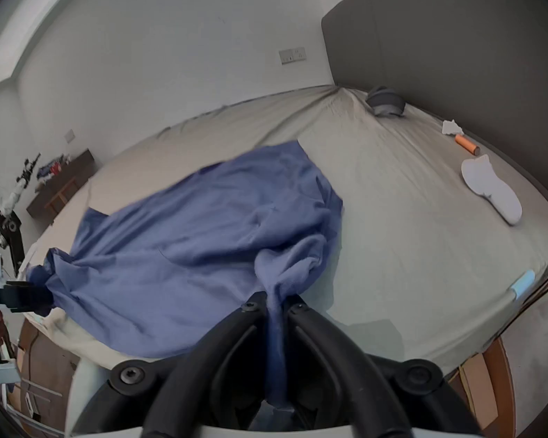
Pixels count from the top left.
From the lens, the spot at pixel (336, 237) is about 0.205 m away.
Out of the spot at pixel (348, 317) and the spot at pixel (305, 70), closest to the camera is the spot at pixel (348, 317).
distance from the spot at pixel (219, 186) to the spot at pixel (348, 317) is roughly 0.268 m
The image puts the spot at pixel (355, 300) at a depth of 0.156 m.
